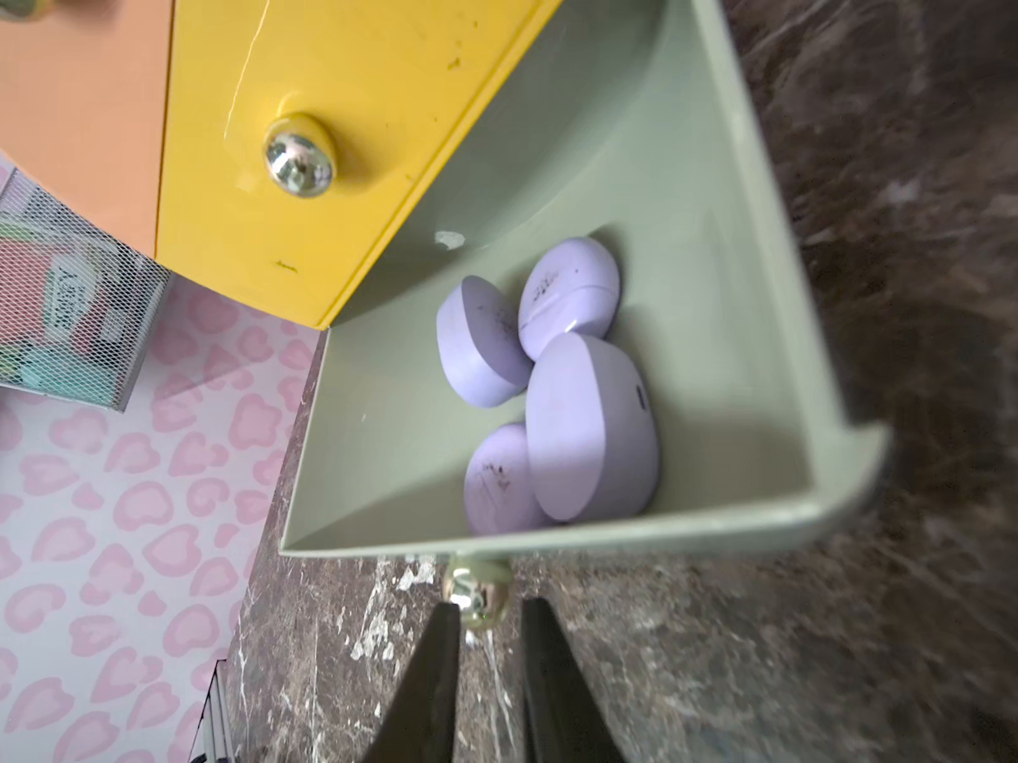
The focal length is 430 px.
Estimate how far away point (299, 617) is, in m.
0.431
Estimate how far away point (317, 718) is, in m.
0.330
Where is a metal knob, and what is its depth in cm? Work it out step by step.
Pixel: (298, 149)
Endpoints: (266, 162), (334, 151)
Size in pixels = √((334 − 266)² + (162 − 151)²) = 69 px
Actual size ≈ 2.0 cm
Depth = focal length × actual size / size in pixels = 430 × 2.0 / 69 = 12.5 cm
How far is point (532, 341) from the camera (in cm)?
16.4
